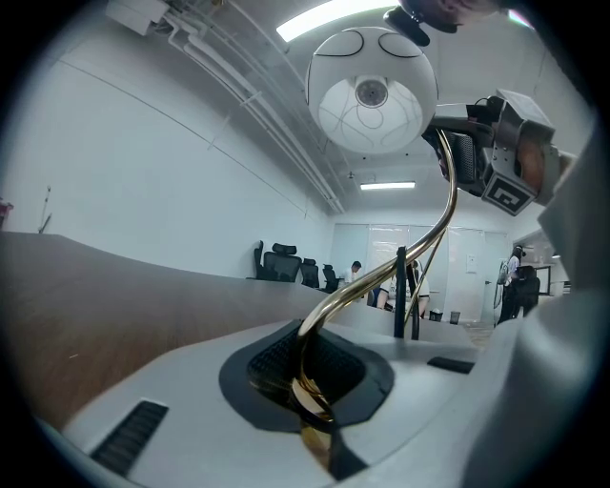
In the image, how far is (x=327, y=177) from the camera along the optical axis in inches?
141.30

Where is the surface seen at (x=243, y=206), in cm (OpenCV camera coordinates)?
(-86.2, -54.6, 189.3)

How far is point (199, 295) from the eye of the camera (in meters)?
0.264

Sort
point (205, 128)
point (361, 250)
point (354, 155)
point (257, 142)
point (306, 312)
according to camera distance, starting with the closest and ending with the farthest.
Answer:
1. point (306, 312)
2. point (205, 128)
3. point (257, 142)
4. point (354, 155)
5. point (361, 250)

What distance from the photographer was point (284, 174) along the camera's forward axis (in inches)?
101.42

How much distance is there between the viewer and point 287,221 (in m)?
2.726

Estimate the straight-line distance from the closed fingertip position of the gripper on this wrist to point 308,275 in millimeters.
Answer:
2855

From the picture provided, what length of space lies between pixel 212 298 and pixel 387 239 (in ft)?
12.999

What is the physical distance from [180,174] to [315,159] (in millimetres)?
2774

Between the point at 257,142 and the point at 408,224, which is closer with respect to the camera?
the point at 257,142

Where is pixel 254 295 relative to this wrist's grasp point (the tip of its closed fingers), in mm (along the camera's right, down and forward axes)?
(-152, 93, 279)

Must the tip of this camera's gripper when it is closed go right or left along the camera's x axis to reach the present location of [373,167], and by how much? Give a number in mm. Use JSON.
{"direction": "right", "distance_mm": 1555}

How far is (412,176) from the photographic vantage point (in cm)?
295.8

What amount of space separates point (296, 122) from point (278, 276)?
2792 millimetres

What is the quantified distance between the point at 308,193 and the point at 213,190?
2265 millimetres

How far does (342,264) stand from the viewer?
12.748 ft

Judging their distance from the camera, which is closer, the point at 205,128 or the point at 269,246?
the point at 205,128

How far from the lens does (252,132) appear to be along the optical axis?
182.8 cm

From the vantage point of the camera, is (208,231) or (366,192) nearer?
(208,231)

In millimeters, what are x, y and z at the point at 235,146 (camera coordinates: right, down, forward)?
(-955, -1371, 1649)

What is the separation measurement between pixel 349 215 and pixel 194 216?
373.4 cm

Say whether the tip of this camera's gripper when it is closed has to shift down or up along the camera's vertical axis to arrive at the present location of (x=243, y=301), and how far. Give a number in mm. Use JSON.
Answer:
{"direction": "down", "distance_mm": 82}

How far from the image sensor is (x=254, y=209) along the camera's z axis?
2065 millimetres

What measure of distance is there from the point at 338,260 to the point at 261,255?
2.424 metres

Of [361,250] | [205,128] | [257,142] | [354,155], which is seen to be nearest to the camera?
[205,128]

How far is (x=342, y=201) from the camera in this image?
423.6cm

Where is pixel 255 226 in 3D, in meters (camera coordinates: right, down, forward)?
(-0.744, -0.285, 2.108)
